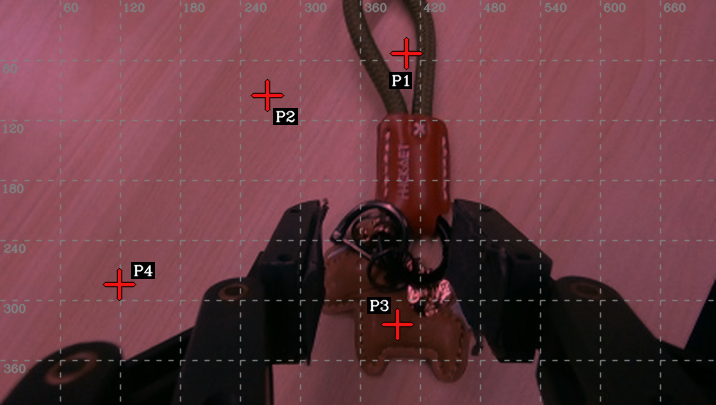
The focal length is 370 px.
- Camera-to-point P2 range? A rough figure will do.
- Point P2 sits 14 cm from the camera.
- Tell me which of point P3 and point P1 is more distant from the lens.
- Of point P3 and point P1, the more distant from the viewpoint is point P1.
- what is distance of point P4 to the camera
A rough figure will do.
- Point P4 lies at roughly 13 cm from the camera.
